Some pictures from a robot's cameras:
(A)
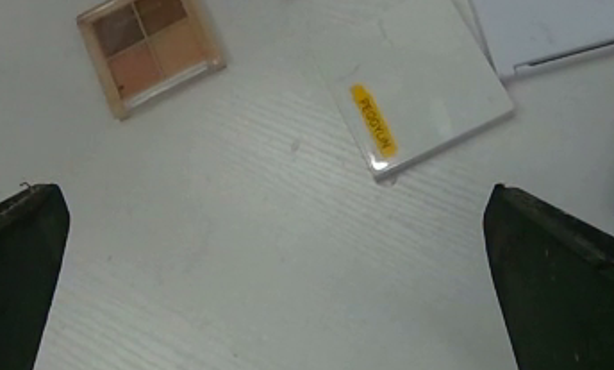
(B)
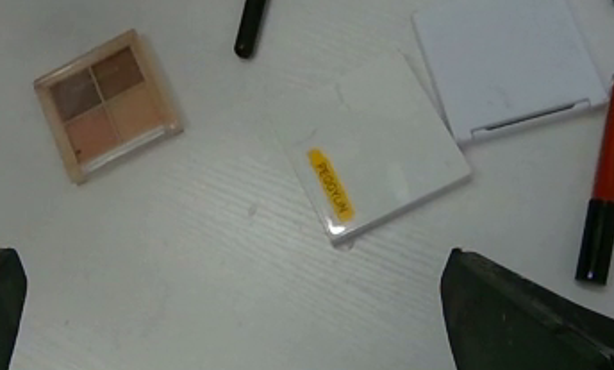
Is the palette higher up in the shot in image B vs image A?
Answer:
No
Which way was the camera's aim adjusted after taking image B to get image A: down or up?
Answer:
Down
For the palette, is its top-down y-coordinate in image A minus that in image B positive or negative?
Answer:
Negative
